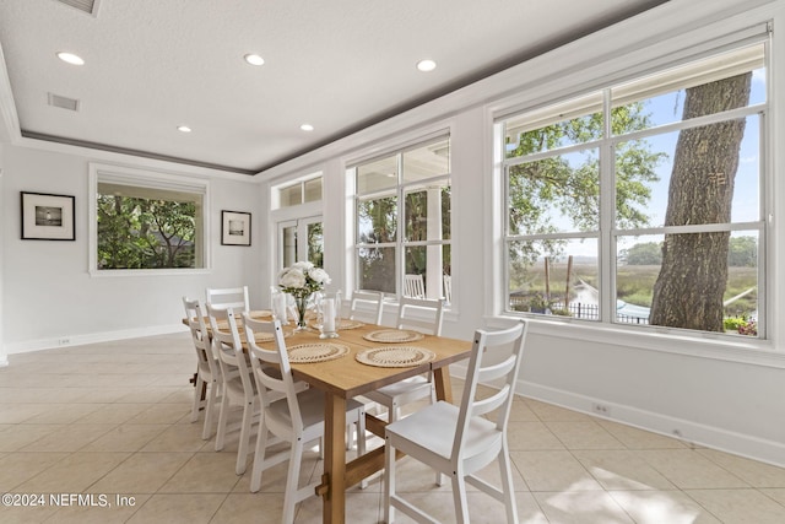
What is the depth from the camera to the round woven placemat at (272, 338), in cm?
231.5
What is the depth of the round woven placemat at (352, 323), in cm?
276.0
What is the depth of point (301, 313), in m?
2.57
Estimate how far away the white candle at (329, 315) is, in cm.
234.1
